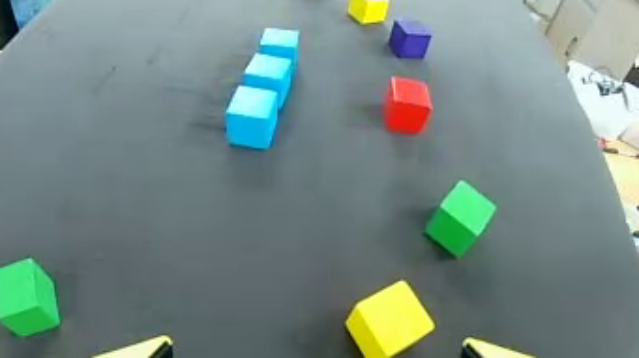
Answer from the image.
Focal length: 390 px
Prompt: Compute the depth of the blue cube at pixel (250, 113) in camera coordinates.
Response: 10.0 inches

Prompt: How wide is the red cube at pixel (407, 98) from the gripper's point of view?
Response: 1.4 inches

Prompt: Is the blue cube at pixel (250, 113)'s width under 0.7 inches? Write 1 for yes and 0 for no.
Response: 0

